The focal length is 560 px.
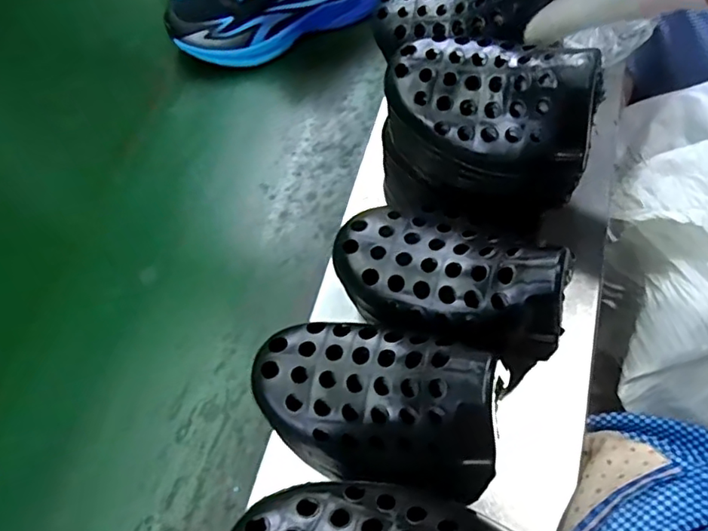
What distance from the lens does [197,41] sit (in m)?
0.62

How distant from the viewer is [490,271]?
0.32 metres

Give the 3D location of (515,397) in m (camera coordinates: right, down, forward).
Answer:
(0.191, 0.156, 0.632)

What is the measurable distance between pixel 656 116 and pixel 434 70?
0.44 metres

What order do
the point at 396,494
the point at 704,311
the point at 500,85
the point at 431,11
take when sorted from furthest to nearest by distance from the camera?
the point at 704,311, the point at 431,11, the point at 500,85, the point at 396,494

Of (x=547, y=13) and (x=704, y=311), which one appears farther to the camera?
(x=704, y=311)

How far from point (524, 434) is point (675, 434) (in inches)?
9.71

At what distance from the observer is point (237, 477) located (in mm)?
452

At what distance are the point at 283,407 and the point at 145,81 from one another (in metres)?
0.47

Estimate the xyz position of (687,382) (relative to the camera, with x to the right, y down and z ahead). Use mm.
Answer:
(302, 106, 464)

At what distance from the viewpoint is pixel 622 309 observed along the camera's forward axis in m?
0.60

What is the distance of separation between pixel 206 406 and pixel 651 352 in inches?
15.52

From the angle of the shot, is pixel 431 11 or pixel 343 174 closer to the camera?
pixel 431 11

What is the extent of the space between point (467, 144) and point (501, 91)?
3.9 centimetres

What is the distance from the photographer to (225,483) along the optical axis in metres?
0.45

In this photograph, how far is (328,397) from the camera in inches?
13.07

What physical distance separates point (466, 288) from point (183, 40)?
456 millimetres

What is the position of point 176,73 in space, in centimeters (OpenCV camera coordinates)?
(-19.2, -21.1, 65.7)

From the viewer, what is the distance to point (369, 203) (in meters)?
0.52

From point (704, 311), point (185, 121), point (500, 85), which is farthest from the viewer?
point (185, 121)

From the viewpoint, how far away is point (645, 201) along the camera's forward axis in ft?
1.78

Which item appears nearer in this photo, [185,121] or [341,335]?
[341,335]

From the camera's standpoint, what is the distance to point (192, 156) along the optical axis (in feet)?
2.00
